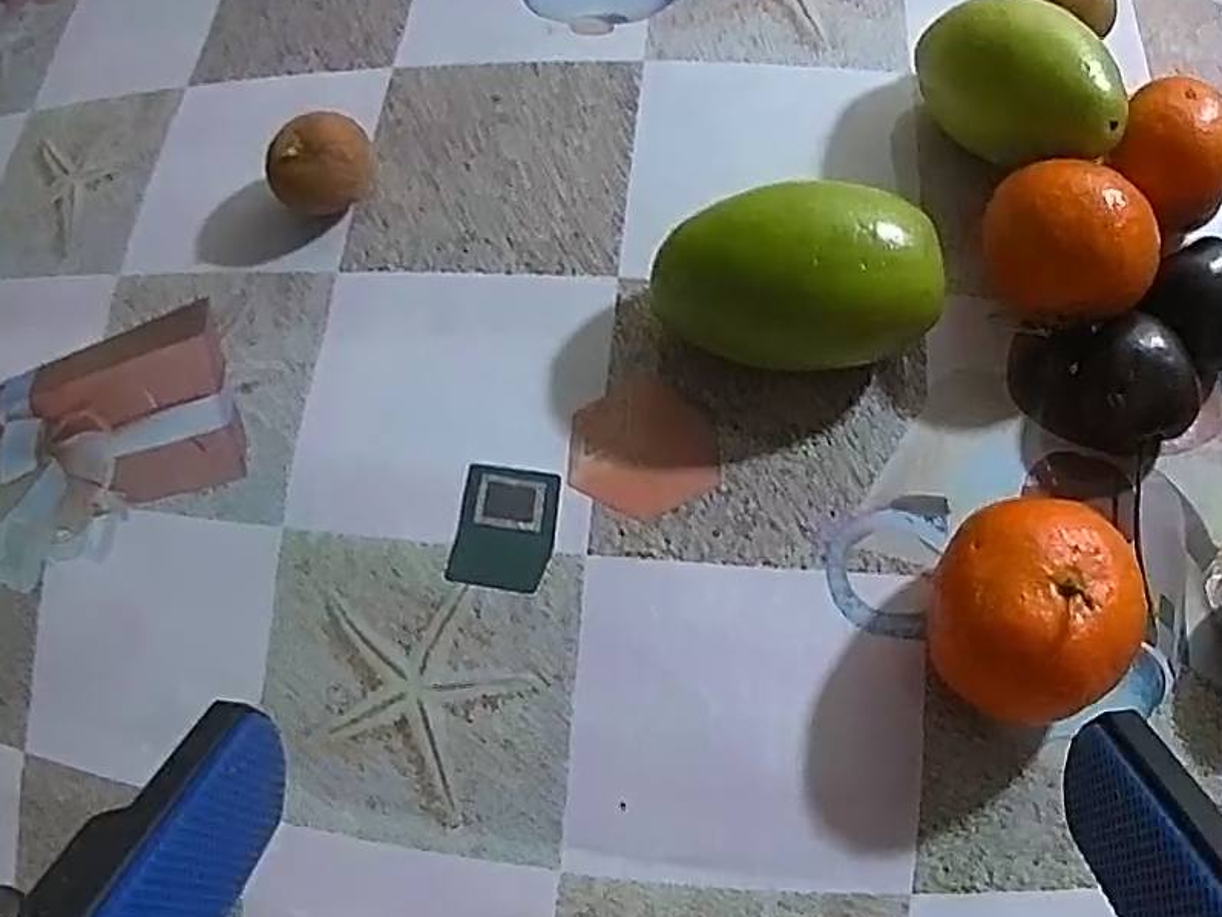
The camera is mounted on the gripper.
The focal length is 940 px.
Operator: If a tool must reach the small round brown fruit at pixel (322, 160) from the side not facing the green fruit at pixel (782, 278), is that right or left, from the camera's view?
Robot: Left
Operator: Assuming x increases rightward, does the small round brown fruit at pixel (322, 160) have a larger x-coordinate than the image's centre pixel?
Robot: No
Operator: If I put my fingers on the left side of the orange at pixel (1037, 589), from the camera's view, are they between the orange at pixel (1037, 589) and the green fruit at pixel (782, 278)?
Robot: Yes
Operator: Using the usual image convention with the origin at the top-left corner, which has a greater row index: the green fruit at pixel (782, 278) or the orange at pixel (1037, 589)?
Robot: The orange
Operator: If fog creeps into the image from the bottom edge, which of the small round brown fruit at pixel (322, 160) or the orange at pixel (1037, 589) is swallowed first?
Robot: The orange
